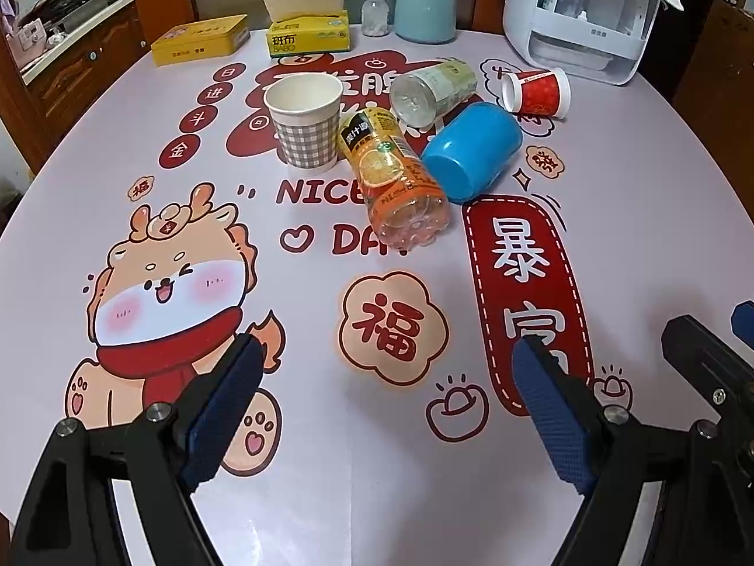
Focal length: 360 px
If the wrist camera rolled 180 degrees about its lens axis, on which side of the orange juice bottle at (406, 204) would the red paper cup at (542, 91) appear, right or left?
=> Left.
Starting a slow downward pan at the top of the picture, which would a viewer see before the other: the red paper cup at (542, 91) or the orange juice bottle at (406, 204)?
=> The red paper cup.
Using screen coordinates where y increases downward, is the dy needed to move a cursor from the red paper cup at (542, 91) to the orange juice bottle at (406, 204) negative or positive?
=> Positive.
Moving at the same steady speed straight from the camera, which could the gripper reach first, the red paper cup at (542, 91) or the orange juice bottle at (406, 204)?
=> The orange juice bottle.
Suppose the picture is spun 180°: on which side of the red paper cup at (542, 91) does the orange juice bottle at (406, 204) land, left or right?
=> Right.
